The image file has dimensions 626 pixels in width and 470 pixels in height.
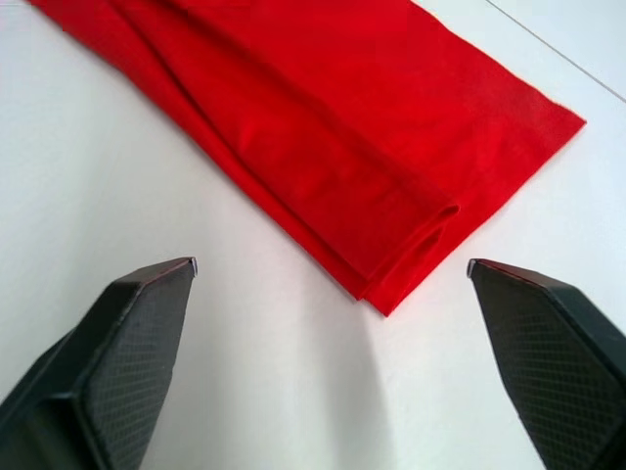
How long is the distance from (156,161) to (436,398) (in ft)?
0.493

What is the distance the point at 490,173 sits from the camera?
7.61 inches

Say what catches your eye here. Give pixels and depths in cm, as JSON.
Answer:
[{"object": "t-shirt", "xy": [411, 250], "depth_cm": 16.0}]

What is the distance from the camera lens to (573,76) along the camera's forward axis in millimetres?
246

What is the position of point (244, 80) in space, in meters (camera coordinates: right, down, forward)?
(-0.036, -0.079, 0.200)

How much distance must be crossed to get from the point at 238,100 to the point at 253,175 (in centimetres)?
4.6

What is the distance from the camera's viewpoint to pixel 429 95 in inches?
8.58

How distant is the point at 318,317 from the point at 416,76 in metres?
0.159

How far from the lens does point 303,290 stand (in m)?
0.151

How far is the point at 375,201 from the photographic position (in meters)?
0.170

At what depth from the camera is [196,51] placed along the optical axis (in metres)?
0.206

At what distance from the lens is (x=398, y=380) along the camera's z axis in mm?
137

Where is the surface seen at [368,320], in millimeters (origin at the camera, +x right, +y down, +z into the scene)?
(21, 34, 147)

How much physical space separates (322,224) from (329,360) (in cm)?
5.5

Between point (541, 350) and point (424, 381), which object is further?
point (424, 381)

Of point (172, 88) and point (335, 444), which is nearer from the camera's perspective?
point (335, 444)

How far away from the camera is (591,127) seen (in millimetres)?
222
